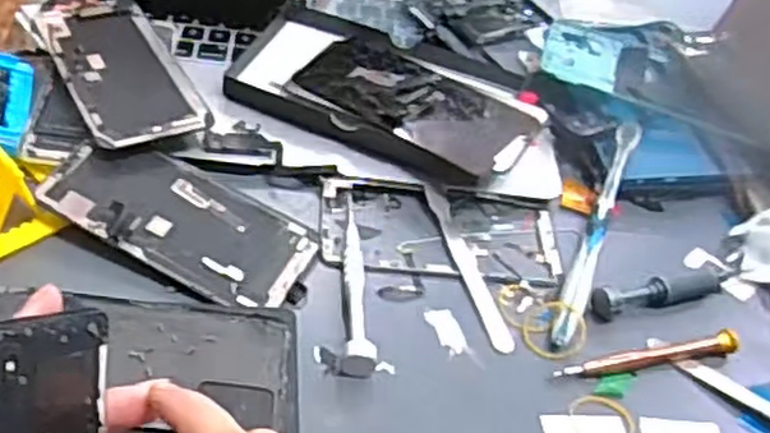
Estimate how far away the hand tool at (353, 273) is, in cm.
46.5
